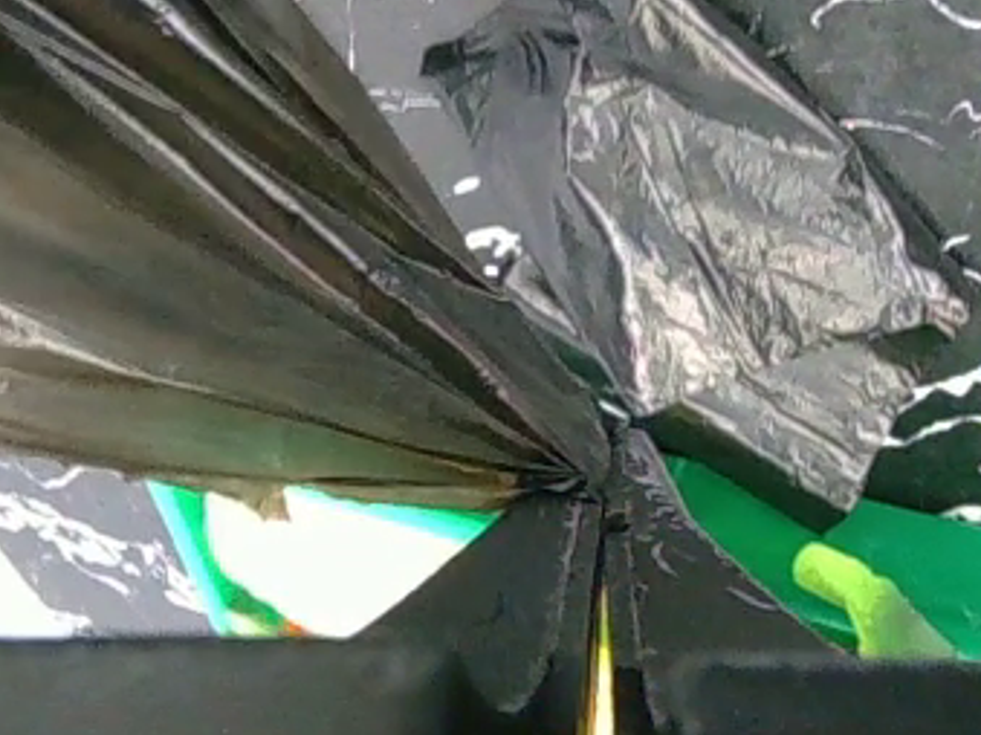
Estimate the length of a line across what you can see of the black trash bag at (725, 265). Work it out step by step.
Physical size: about 16.3 cm
Edge pixels: (476, 29), (890, 421)
Apparent size = sqrt((890 - 476)^2 + (421 - 29)^2) = 570 px
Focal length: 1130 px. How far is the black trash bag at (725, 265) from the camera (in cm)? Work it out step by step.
Distance from the camera = focal length * physical size / apparent size = 1130 * 16.3 / 570 = 32.3 cm
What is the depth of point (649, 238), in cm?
29.9
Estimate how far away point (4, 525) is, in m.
0.622
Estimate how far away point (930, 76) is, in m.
0.270
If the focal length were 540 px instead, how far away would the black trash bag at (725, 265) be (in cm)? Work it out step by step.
Distance from the camera = focal length * physical size / apparent size = 540 * 16.3 / 570 = 15.4 cm
